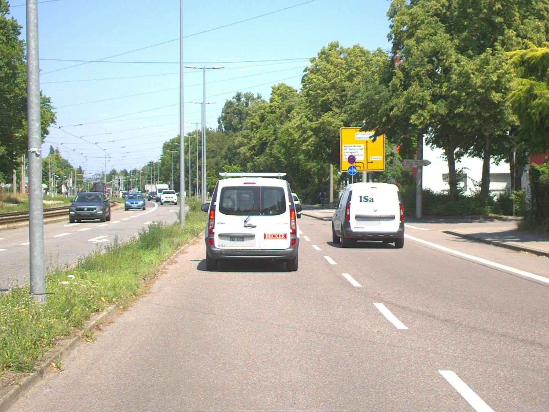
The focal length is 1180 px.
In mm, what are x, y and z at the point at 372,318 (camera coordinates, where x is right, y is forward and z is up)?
(1186, 14223, -1354)

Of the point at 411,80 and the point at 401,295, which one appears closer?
the point at 401,295

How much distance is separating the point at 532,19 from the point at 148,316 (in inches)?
2030

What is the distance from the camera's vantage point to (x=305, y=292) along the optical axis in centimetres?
1800

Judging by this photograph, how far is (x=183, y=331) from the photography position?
42.3ft

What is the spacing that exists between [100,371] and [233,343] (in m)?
2.15

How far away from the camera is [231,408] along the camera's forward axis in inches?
329

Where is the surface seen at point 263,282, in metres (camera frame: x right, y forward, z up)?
(-0.18, 19.86, -1.28)

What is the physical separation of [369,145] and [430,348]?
2694 inches

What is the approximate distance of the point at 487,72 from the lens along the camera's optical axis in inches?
2233

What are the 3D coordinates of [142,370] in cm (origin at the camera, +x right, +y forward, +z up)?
(-113, 1010, -140)

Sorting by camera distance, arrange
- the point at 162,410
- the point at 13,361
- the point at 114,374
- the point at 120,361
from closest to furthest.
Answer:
the point at 162,410 → the point at 13,361 → the point at 114,374 → the point at 120,361

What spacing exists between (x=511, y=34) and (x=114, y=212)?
22038 millimetres

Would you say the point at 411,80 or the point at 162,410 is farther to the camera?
the point at 411,80

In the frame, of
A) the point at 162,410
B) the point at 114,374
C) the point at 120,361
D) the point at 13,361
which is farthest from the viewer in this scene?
the point at 120,361

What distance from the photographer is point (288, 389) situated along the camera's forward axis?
9167mm

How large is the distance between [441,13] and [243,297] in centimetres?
4574

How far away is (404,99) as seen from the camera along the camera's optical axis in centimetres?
5942

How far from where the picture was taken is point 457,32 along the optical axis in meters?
61.4

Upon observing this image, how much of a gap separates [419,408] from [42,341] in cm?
359

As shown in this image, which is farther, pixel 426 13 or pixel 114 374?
pixel 426 13

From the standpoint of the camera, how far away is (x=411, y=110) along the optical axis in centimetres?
5903

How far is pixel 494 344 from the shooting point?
470 inches
